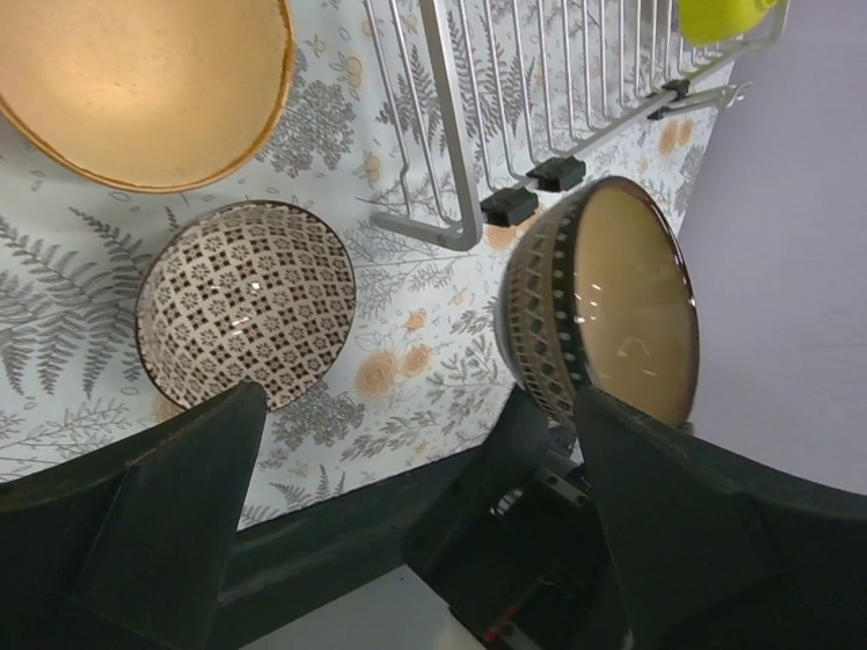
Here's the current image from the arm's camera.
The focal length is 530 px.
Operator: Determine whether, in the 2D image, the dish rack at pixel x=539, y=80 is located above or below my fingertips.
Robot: above
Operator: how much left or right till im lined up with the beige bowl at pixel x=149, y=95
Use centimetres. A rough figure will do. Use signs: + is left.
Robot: 12
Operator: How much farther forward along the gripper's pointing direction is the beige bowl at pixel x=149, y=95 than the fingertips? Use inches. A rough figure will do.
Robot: 6
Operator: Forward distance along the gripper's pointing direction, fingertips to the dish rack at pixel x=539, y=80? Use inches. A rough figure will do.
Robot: 14
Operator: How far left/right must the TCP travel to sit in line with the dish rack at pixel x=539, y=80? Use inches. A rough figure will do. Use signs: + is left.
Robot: -4
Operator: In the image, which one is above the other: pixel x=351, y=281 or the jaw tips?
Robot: pixel x=351, y=281
